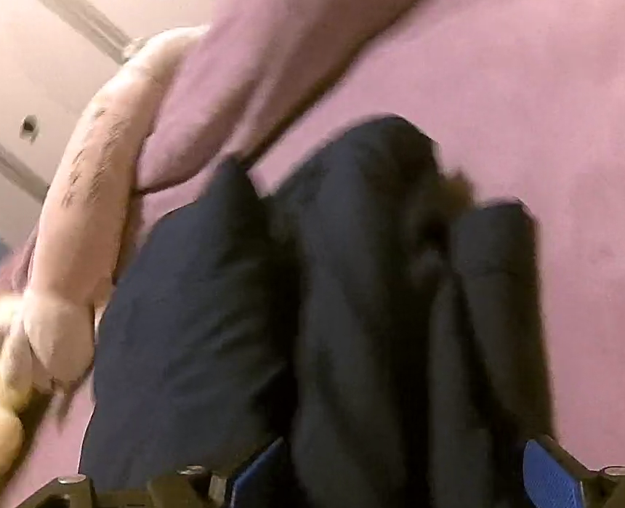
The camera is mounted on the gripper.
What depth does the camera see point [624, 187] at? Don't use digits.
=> Two hundred six millimetres.
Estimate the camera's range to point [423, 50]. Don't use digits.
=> Four hundred ninety-nine millimetres.
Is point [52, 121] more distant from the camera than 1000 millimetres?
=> Yep.
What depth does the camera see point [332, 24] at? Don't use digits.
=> Five hundred ninety-four millimetres.
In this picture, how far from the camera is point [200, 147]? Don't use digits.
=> Seven hundred five millimetres.
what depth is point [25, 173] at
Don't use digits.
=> Two thousand three hundred eighty-three millimetres.
